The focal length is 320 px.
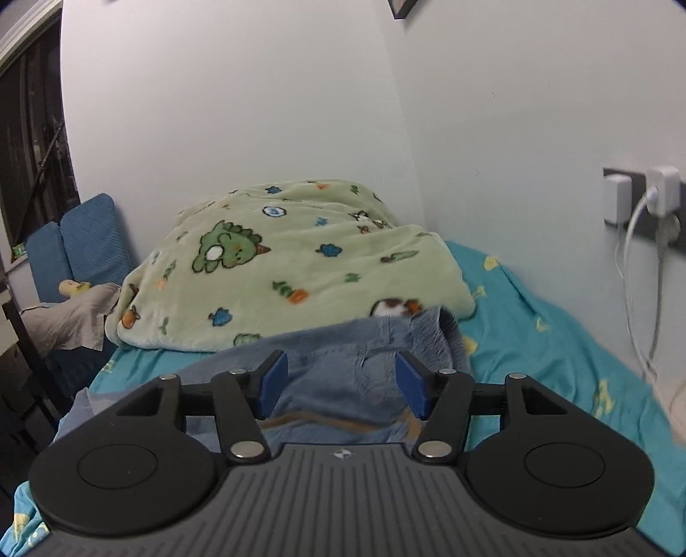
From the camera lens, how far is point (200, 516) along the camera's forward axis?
36 mm

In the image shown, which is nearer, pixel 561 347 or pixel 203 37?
pixel 561 347

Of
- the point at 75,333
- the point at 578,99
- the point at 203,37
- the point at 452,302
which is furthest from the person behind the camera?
the point at 203,37

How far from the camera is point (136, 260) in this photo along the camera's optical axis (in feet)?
3.848

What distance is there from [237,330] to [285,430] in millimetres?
293

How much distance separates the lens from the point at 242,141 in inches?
42.13

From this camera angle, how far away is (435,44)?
24.57 inches

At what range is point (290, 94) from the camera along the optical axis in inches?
40.51

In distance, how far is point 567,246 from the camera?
0.432 meters

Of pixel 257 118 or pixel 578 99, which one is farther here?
pixel 257 118

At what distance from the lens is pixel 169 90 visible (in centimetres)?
95.7

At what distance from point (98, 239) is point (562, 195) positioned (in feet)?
4.970

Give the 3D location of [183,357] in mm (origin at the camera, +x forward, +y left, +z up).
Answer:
(591, 334, -165)

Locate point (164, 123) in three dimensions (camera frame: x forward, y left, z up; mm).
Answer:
(1002, 707, 611)

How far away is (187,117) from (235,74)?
248 mm

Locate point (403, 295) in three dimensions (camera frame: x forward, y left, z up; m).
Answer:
(0.522, -0.098, -0.028)

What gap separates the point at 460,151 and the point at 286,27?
83.5cm

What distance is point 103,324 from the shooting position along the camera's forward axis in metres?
0.810

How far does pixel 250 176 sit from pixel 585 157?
1.070 m

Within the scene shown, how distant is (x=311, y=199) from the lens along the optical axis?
98.8cm

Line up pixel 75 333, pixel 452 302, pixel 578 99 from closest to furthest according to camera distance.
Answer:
pixel 578 99 → pixel 452 302 → pixel 75 333

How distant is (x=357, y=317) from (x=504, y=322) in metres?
0.240
